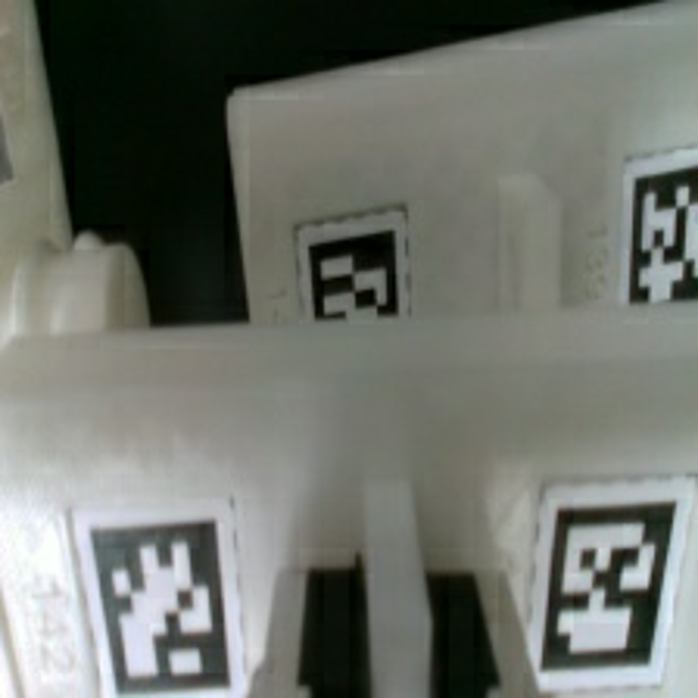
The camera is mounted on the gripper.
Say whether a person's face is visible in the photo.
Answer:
No, there isn't one.
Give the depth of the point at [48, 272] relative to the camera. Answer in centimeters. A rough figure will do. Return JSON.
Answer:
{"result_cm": 9}
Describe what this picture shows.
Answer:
Pale, off-white plastic-looking parts bearing black-and-white square markers are seen close up against a dark background.
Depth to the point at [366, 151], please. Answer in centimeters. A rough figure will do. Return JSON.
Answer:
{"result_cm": 11}
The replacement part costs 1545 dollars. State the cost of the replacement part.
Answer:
The replacement part costs 1545 dollars.
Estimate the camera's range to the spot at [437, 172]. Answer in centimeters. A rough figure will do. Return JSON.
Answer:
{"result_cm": 11}
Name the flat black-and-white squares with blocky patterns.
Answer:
Printed fiducial markers
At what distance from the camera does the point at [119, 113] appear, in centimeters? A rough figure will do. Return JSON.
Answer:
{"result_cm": 12}
